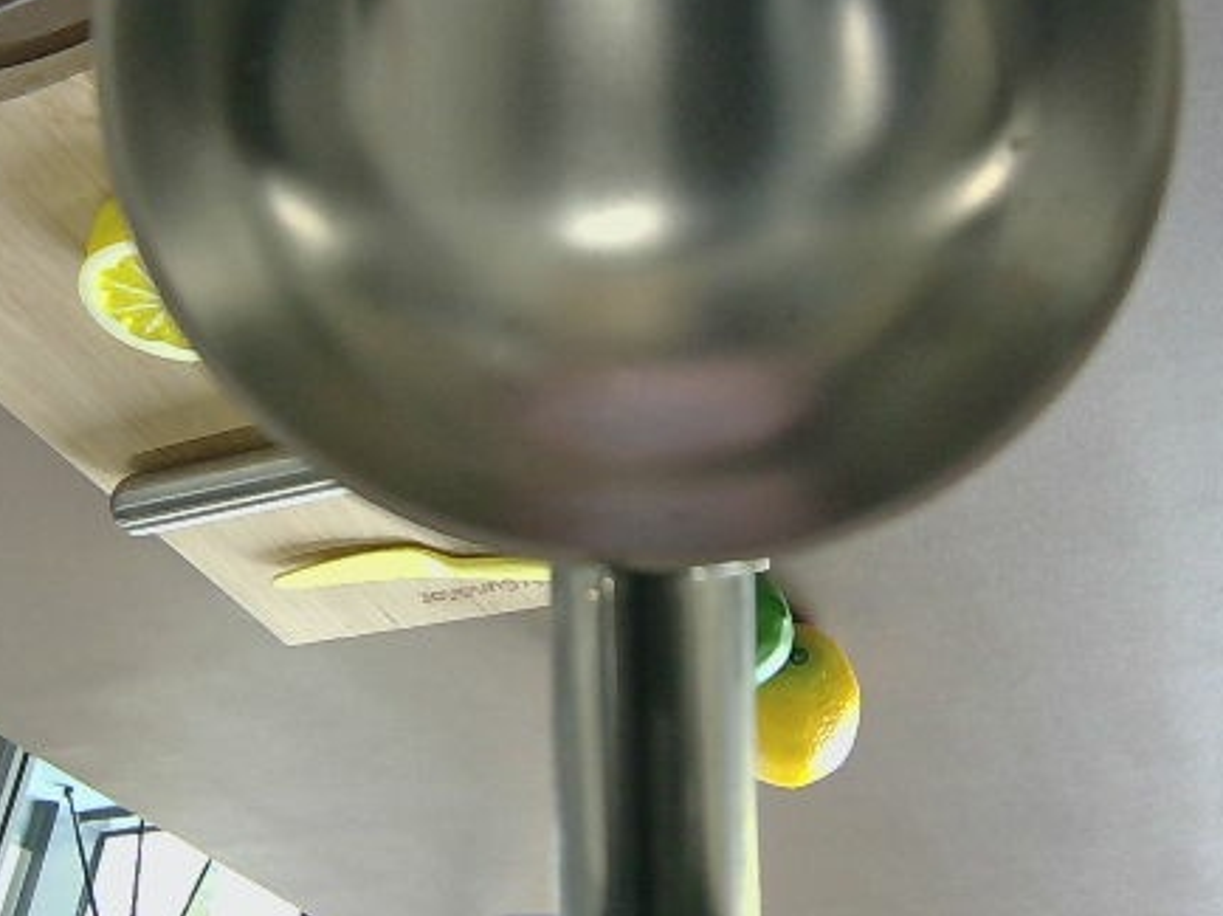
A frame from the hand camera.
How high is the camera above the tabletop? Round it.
30 centimeters.
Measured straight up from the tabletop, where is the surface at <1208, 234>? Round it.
0 centimeters.
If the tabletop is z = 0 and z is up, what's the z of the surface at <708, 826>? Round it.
26 centimeters.
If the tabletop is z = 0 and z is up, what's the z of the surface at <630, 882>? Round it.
26 centimeters.
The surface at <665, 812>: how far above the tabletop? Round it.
26 centimeters.
